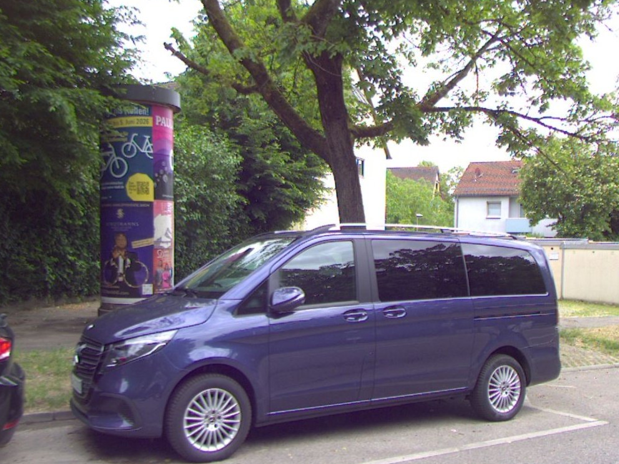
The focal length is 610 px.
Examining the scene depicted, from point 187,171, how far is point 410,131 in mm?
9361

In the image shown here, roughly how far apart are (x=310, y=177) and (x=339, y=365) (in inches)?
645

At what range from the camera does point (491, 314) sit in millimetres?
6192

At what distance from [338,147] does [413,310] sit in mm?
3963

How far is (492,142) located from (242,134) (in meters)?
11.9

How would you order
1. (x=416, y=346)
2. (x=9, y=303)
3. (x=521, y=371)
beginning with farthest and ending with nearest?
(x=9, y=303) > (x=521, y=371) > (x=416, y=346)

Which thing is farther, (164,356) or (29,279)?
(29,279)

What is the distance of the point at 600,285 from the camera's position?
2201cm

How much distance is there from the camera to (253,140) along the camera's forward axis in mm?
20366

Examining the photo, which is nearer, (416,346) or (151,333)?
(151,333)

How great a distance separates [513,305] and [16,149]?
7.78 m

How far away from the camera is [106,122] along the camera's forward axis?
11085 mm

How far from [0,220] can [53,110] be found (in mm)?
3879

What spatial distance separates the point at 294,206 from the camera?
21.6 metres

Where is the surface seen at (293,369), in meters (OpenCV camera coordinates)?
(-0.13, 1.12, 5.16)

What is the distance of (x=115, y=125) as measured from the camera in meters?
11.0

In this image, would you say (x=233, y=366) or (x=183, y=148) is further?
(x=183, y=148)

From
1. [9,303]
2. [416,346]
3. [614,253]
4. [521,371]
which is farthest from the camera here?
[614,253]

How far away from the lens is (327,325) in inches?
208

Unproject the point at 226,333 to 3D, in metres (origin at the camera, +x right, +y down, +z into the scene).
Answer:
(-0.65, 0.77, 4.81)

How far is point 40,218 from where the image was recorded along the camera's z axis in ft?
42.5

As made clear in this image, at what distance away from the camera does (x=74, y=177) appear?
1113 centimetres

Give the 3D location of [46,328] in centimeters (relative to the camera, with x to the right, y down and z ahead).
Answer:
(-442, 157, 1029)
